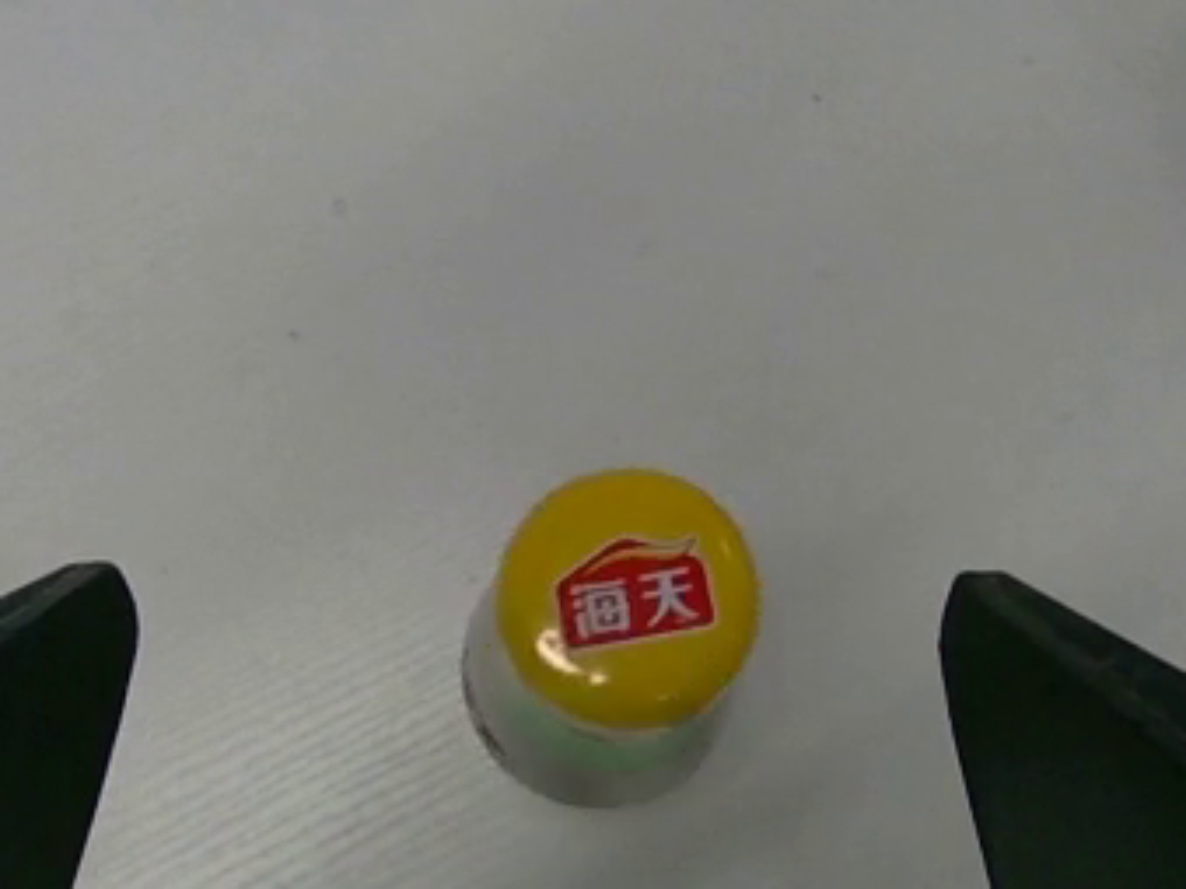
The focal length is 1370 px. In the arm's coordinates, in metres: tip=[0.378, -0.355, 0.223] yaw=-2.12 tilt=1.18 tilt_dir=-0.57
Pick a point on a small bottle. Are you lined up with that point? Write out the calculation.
Small bottle: at (627, 596)
Going straight down, the gripper lands at: (532, 624)
Error right in the picture ≈ 0.012 m
Error up in the picture ≈ 0.004 m
Picture right, in the arm's axes = (cos(yaw), sin(yaw)) = (cos(-2.12), sin(-2.12)) = (-0.522, -0.853)
Picture up, in the arm's axes = (-sin(yaw), cos(yaw)) = (0.853, -0.522)
Move = error right × picture right + error up × picture up = 0.012 × (-0.522, -0.853) + 0.004 × (0.853, -0.522) = (-0.003, -0.012) m
Target = tip + move = (0.378, -0.355) + (-0.003, -0.012) = (0.375, -0.367) m
Distance to move = √((-0.003)² + (-0.012)²) = 0.012 m
Lined up (within 0.02 m)? 0.012 < 0.02, so yes
